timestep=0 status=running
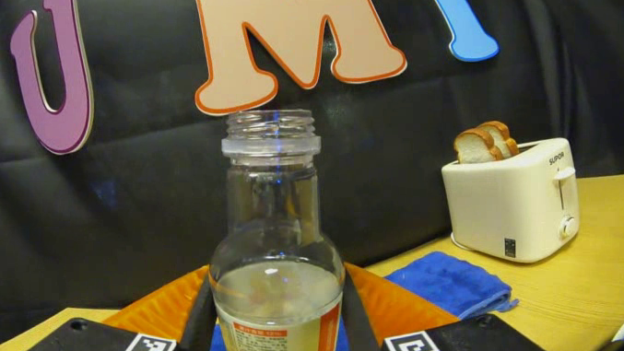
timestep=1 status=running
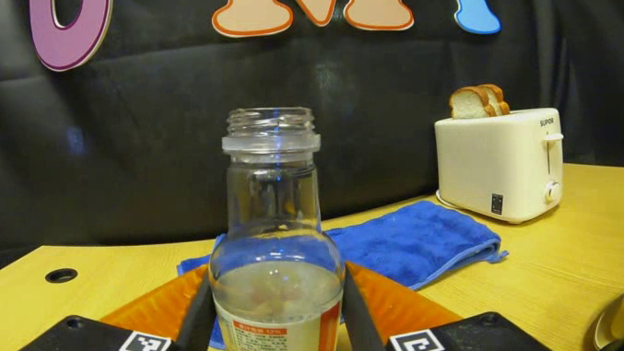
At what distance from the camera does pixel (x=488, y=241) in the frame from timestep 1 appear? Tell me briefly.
That's 26.8 cm.
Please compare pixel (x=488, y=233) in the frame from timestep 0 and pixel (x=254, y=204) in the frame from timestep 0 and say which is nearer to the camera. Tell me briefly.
The nearer one is pixel (x=254, y=204) in the frame from timestep 0.
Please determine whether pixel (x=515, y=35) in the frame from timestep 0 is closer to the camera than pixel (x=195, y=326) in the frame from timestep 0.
No
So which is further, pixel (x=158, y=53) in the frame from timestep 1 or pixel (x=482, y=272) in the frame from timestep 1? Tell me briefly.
Pixel (x=158, y=53) in the frame from timestep 1 is further.
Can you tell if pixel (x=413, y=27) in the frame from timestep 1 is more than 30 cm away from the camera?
Yes
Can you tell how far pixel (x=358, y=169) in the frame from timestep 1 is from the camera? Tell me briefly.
46.5 cm from the camera.
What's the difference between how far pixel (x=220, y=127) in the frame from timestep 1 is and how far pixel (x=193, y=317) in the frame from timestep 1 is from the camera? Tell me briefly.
The gap is 29.2 cm.
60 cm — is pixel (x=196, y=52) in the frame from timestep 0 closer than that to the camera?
Yes
